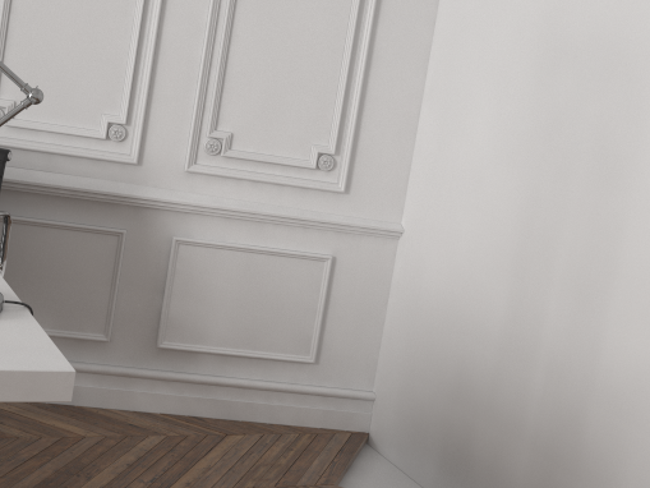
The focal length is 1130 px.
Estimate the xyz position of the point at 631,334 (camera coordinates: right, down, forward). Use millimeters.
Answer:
(841, 244, 3134)

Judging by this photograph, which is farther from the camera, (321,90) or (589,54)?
(321,90)

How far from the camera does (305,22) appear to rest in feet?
13.1

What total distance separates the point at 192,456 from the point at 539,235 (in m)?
1.35

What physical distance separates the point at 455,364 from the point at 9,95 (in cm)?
178

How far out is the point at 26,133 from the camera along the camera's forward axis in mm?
3889

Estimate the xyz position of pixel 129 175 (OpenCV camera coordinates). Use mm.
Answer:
(-692, -243, 3988)

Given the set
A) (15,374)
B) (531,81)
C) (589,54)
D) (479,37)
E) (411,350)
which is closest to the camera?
(15,374)

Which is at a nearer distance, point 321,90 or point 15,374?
point 15,374

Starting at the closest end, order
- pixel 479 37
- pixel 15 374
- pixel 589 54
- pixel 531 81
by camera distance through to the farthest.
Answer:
1. pixel 15 374
2. pixel 589 54
3. pixel 531 81
4. pixel 479 37

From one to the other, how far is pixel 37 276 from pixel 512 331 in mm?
1657

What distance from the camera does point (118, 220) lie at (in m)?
4.01

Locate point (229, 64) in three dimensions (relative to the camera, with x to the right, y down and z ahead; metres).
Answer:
(-0.34, -0.64, 3.97)

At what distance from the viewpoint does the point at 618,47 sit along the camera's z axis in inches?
127

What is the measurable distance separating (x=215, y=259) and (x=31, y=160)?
0.74 m

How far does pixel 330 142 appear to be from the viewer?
4096 millimetres

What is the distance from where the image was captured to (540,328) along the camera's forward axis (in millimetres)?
3476

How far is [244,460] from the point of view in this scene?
151 inches

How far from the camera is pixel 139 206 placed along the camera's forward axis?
13.2ft

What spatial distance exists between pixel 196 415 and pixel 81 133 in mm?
1110

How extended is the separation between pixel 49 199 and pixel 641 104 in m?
2.04

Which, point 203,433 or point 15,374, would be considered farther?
point 203,433

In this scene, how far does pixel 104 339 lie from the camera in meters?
4.07
